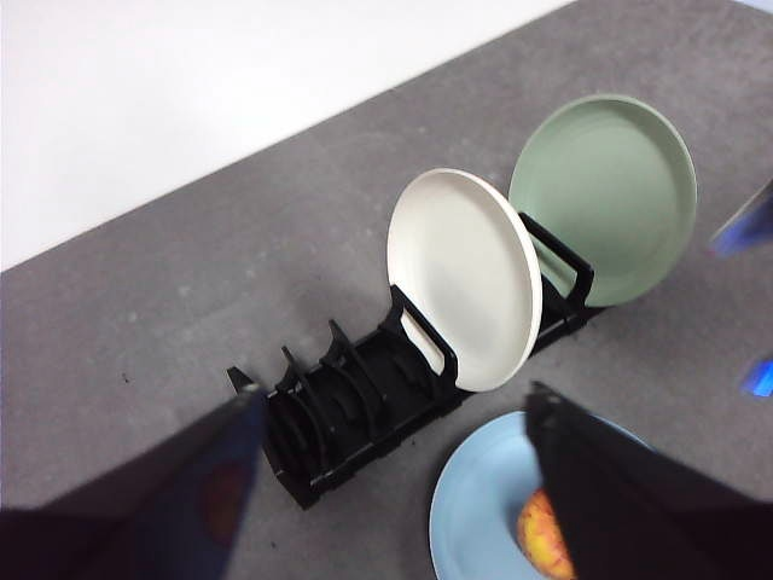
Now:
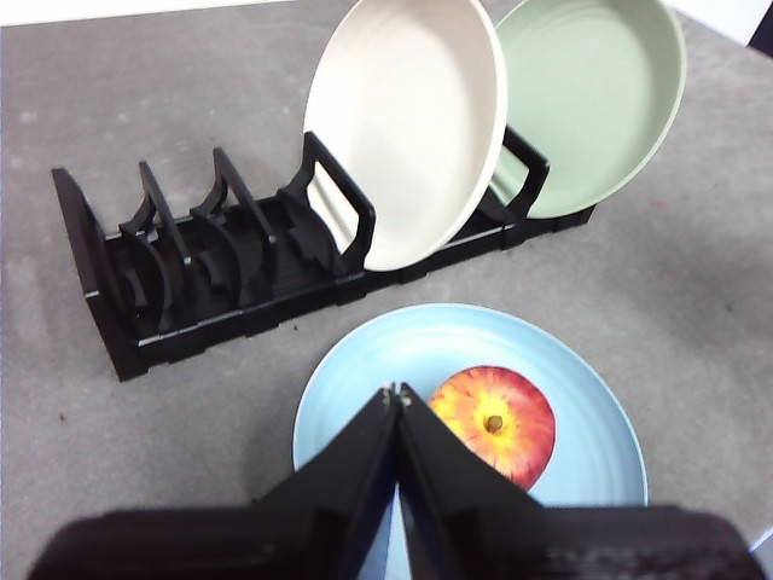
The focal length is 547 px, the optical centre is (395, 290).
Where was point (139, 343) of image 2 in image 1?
[310, 483]
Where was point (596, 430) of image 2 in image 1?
hidden
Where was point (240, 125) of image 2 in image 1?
[337, 257]
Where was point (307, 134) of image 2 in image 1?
[393, 286]
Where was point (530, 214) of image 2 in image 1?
[587, 303]
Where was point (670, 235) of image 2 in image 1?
[724, 284]
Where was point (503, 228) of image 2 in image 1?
[565, 320]
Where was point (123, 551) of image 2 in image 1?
on the gripper
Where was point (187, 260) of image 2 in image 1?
[332, 429]
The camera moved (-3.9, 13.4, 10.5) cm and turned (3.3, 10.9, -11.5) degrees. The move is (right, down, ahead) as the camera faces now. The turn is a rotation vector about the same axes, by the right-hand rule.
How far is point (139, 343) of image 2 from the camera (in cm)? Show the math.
Same point in image 1: (310, 483)
Lens distortion: small
Without the rotation = (310, 483) rotated by (-3.3, -10.9, 11.5) degrees = (152, 498)
Shift in y = 498 − 343 = 155 px
Pixels from centre = 498 − 290 = 208 px
Depth = (focal length × move down − pixels from centre × move ahead) ÷ shift = (547 × 13.4 − 208 × 10.5) ÷ 155 = (7329.8 − 2184) ÷ 155 = 5145.8 ÷ 155 = 33.2 cm
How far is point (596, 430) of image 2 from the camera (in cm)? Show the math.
Same point in image 1: hidden, so can't triangulate
Estimated depth ≈ 34.3 cm
